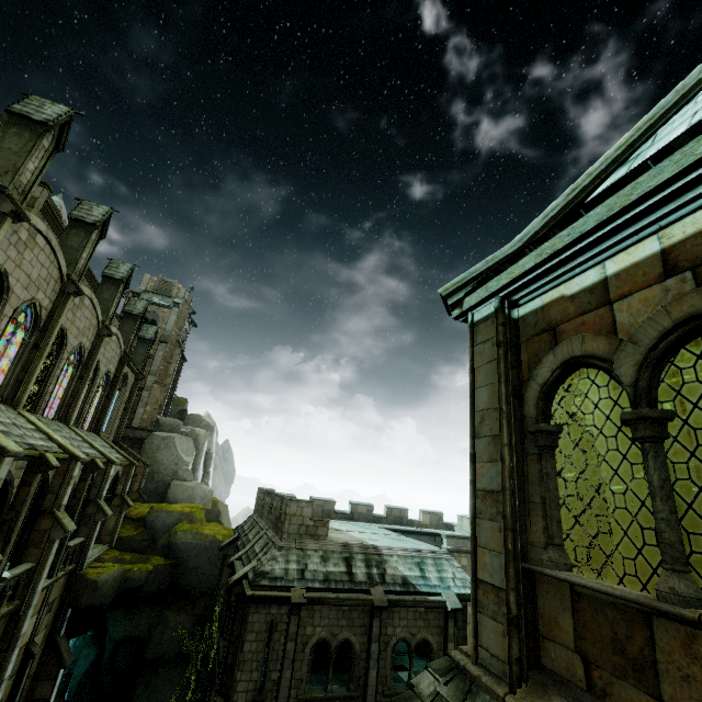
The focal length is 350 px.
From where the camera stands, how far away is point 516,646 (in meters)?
3.06

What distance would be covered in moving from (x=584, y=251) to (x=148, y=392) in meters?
39.9

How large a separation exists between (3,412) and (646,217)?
19374 millimetres

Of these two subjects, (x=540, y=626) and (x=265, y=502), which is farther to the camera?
(x=265, y=502)

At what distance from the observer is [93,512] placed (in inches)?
773

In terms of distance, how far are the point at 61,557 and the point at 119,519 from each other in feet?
27.9

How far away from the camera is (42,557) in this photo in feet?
45.8

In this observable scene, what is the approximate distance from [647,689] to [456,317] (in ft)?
12.7

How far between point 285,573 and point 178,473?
2257 centimetres

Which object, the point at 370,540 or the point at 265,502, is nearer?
the point at 370,540

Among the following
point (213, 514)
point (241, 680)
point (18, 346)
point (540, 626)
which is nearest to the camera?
point (540, 626)

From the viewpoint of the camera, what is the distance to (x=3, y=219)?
12008mm

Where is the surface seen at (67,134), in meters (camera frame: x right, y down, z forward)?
(-11.45, -8.75, 14.18)

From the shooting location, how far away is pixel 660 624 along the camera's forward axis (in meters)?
2.30

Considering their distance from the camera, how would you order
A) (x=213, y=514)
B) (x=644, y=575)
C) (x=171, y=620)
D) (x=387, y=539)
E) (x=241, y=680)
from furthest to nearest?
(x=213, y=514) > (x=171, y=620) > (x=387, y=539) > (x=241, y=680) > (x=644, y=575)

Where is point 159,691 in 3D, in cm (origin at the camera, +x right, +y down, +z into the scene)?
(-1141, 2030, 2092)

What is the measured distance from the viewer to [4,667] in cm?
1284

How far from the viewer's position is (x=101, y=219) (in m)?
18.7

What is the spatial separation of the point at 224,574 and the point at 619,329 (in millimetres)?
26698

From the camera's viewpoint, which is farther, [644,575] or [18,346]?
[18,346]

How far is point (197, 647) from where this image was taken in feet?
75.6

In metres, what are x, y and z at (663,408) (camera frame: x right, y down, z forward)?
(2.37, 0.44, 2.66)

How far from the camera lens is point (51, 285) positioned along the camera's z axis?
16.4m
